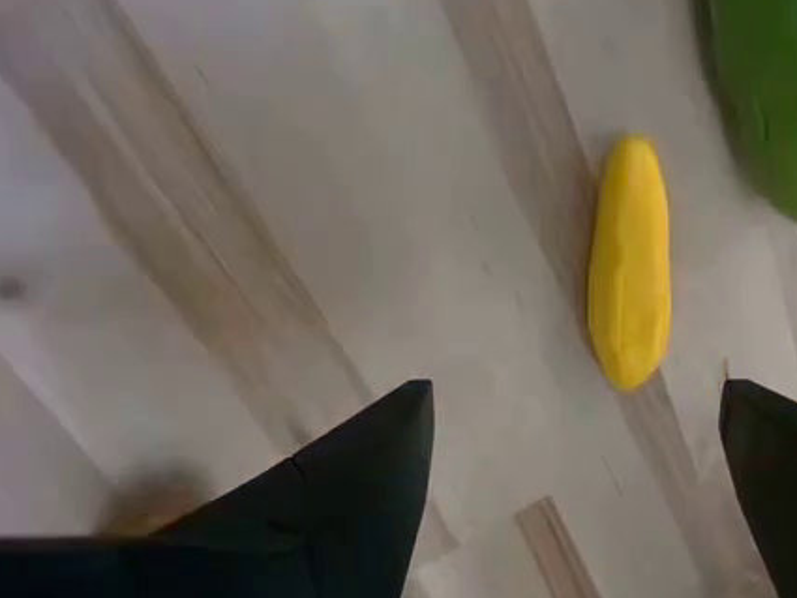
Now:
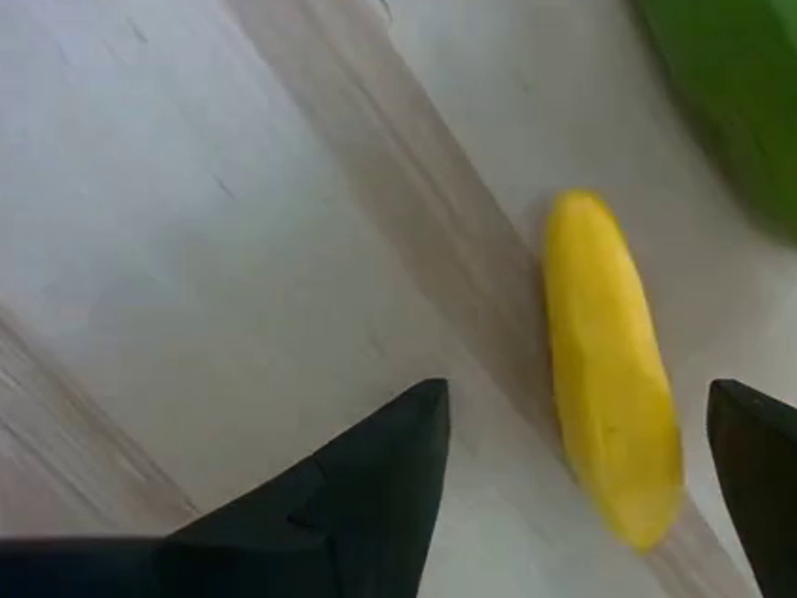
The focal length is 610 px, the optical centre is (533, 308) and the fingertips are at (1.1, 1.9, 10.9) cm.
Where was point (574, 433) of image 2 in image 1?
[598, 305]
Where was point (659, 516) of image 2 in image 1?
[647, 367]
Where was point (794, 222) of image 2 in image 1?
[772, 188]
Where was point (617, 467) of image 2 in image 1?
[628, 332]
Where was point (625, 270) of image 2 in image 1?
[661, 204]
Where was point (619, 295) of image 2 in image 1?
[654, 220]
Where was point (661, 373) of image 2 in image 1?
[667, 276]
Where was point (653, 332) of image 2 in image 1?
[668, 249]
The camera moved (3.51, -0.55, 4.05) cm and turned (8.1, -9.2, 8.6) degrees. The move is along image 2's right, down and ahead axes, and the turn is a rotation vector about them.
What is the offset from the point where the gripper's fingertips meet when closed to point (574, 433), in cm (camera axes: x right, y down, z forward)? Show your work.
Same point in image 1: (598, 305)
Lens distortion: small
Corrected for the turn = (598, 305) rotated by (-8.1, 9.2, -8.6) degrees = (706, 375)
Shift in x = 706 - 574 = 132 px
Pixels from centre = 706 - 533 = 173 px
Depth = (focal length × move right - pixels from centre × move ahead) / shift = (610 × 3.51 - 173 × 4.05) / 132 = (2141.1 - 700.65) / 132 = 1440.45 / 132 = 10.9 cm
Right of the camera = (x - centre x) × depth / focal length = (574 - 533) × 10.9 / 610 = 0.7 cm
Down from the camera = (y - centre y) × depth / focal length = (433 - 308) × 10.9 / 610 = 2.2 cm
From the fingertips = (right, down, depth) - fingertips = (0.7, 2.2, 10.9) - (1.1, 1.9, 10.9) = (-0.4, 0.3, 0.0) cm
If I closed now, would that point be between the fingertips? yes
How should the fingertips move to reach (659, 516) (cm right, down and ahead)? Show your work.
Same point in image 1: (647, 367)
Lens distortion: small
Corrected for the turn = (647, 367) rotated by (-8.1, 9.2, -8.6) degrees = (771, 434)
Shift in x = 771 - 659 = 112 px
Pixels from centre = 771 - 533 = 238 px
Depth = (focal length × move right - pixels from centre × move ahead) / shift = (610 × 3.51 - 238 × 4.05) / 112 = (2141.1 - 963.9) / 112 = 1177.2 / 112 = 10.5 cm
Right of the camera = (x - centre x) × depth / focal length = (659 - 533) × 10.5 / 610 = 2.2 cm
Down from the camera = (y - centre y) × depth / focal length = (516 - 308) × 10.5 / 610 = 3.6 cm
From the fingertips = (right, down, depth) - fingertips = (2.2, 3.6, 10.5) - (1.1, 1.9, 10.9) = (1.1, 1.7, -0.4) cm
If I closed now, would that point be between the fingertips? maybe
